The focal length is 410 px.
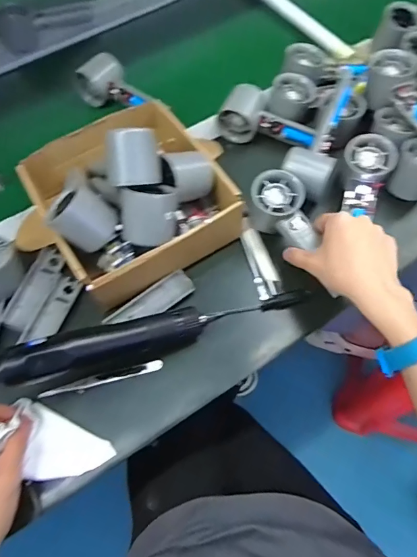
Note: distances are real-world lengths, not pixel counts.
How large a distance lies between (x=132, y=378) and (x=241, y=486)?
229 millimetres

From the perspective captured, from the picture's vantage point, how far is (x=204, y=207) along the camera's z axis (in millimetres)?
506

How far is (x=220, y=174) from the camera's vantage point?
46.8cm

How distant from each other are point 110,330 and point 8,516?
7.11 inches

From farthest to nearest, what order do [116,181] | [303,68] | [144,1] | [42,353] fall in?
[144,1], [303,68], [116,181], [42,353]

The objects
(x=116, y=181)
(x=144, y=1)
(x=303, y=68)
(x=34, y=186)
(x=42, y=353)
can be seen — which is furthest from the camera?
(x=144, y=1)

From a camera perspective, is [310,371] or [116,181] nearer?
[116,181]

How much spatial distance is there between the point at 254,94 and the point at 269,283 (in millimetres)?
265

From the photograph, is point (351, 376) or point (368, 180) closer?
point (368, 180)

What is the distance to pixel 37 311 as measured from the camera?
459 mm

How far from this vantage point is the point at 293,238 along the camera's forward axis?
1.528ft

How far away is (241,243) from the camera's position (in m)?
0.506

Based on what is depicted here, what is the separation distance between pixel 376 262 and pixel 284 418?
0.865m

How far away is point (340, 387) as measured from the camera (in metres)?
1.092

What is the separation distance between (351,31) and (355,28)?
0.025 metres

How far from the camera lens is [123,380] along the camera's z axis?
0.434 metres

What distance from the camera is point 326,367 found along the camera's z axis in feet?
3.652

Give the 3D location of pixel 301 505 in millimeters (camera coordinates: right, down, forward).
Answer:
(113, 275, 492)

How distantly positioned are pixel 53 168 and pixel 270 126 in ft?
0.952

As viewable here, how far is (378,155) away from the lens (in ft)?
1.628

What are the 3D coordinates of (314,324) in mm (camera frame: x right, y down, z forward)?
(121, 53, 463)

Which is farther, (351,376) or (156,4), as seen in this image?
(351,376)

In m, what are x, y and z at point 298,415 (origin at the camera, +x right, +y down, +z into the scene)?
(0.250, 0.380, 1.126)
